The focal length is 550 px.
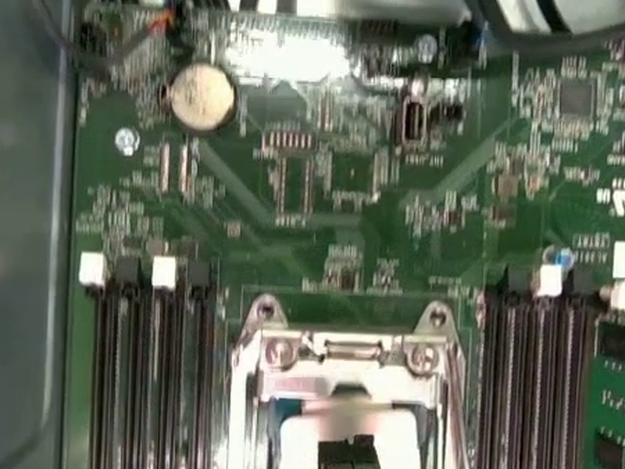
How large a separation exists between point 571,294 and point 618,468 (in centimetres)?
5.3

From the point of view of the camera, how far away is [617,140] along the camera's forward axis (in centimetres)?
18.4

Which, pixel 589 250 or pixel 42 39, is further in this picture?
pixel 589 250

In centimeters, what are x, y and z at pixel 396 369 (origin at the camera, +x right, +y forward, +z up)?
(2.6, 17.3, -4.3)

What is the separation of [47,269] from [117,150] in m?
0.04

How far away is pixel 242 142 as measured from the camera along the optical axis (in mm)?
177

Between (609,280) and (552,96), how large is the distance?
0.213 feet

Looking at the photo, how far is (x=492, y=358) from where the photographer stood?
0.587 ft

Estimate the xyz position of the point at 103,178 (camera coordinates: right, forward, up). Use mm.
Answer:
(-66, 175, 18)

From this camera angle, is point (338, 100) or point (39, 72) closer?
point (39, 72)

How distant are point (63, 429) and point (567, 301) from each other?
6.43 inches

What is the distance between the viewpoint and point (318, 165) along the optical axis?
17.9 centimetres

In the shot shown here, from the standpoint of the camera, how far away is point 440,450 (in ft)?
0.58

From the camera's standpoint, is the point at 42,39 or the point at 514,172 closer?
the point at 42,39

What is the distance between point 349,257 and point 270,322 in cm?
3.3

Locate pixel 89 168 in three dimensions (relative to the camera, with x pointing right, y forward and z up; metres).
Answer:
(-0.071, 0.175, 0.021)

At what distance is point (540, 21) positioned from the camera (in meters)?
0.20

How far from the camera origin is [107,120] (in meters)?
0.17

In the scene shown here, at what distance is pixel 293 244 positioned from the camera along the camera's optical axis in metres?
0.18

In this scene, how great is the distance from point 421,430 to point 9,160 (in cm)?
14.3

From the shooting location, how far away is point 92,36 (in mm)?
167
